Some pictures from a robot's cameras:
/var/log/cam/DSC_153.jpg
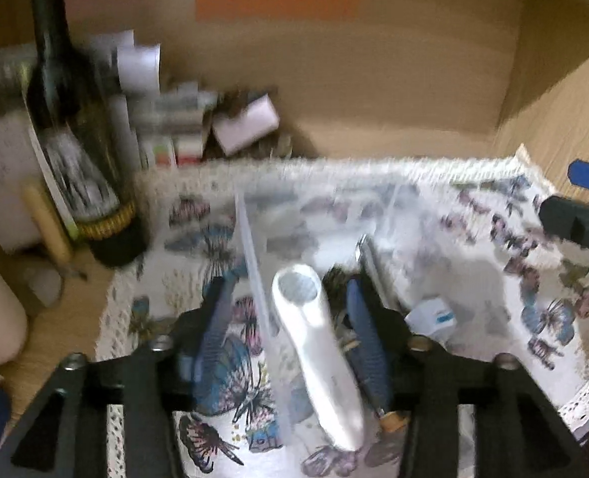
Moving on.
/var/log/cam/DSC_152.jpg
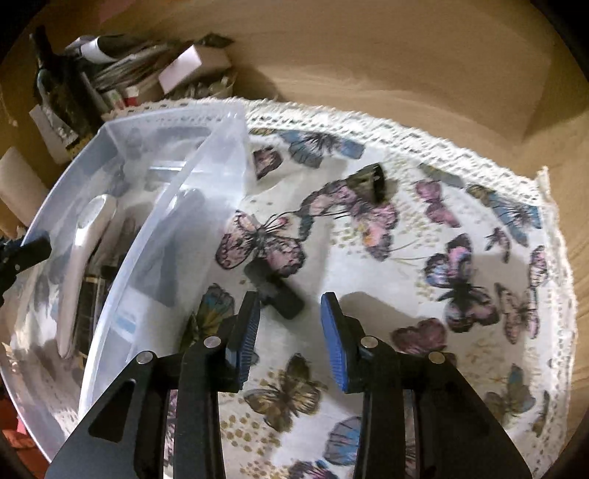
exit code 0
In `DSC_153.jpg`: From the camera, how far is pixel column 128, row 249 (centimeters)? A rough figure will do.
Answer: 27 cm
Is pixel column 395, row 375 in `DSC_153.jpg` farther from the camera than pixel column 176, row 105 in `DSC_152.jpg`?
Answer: no
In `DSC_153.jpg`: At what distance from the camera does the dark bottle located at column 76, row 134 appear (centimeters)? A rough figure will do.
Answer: 18 cm
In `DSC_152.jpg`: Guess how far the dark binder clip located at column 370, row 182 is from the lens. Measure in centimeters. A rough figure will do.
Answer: 15 cm
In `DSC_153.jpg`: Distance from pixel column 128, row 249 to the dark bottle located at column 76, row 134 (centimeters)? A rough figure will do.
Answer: 13 cm
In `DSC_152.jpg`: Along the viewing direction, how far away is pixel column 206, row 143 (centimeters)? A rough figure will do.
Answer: 11 cm
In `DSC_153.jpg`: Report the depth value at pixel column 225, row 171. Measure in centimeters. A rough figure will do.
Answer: 32 cm
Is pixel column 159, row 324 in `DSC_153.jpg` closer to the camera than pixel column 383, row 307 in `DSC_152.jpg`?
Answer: no
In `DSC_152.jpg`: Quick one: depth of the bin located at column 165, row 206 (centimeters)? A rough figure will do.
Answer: 9 cm
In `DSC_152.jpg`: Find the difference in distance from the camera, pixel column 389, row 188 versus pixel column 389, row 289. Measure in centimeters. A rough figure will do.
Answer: 4 cm
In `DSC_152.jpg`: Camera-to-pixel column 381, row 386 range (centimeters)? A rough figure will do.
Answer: 6 cm
